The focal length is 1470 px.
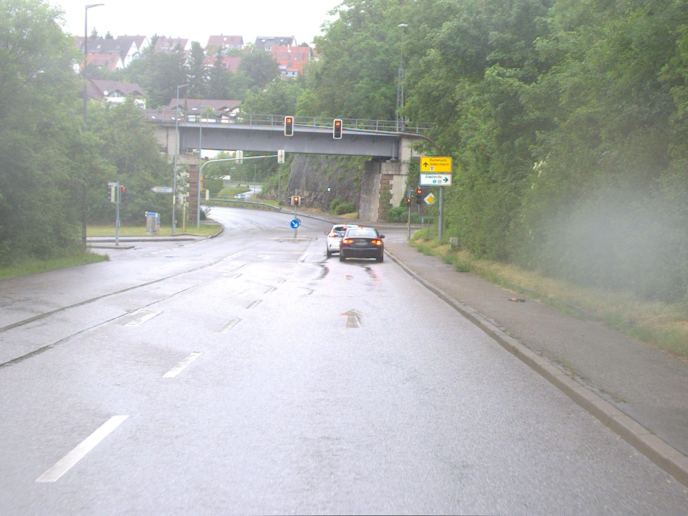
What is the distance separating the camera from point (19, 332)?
19.8 m

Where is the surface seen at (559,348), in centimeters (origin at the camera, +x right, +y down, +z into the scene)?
(251, 105, 1711)

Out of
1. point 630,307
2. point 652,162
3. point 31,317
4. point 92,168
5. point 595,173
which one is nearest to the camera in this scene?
point 31,317

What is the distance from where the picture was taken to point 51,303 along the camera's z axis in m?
26.2

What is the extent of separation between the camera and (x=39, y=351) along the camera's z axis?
17074 millimetres

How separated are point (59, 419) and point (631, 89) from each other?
19.4m

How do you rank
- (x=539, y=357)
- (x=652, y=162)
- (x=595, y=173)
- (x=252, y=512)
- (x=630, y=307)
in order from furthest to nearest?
(x=595, y=173)
(x=652, y=162)
(x=630, y=307)
(x=539, y=357)
(x=252, y=512)

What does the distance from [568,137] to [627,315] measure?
16.2 m

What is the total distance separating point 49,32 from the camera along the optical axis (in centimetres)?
4377

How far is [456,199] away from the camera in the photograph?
262 feet

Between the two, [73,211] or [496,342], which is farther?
[73,211]

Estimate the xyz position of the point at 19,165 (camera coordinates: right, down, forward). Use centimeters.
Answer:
(-979, -276, 4462)

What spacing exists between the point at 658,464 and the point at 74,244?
147 ft

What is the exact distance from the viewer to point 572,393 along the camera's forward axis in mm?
13289

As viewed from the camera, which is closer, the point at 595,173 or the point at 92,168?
the point at 595,173

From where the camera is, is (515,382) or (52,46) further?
(52,46)

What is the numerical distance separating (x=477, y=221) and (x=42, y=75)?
970 inches

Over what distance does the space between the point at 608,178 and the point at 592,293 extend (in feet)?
16.1

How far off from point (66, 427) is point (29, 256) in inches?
1418

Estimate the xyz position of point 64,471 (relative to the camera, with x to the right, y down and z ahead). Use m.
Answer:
(-1.69, 1.28, 8.92)

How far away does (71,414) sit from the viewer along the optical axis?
38.0 feet

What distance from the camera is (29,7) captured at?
44.7 m

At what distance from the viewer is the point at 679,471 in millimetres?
9069
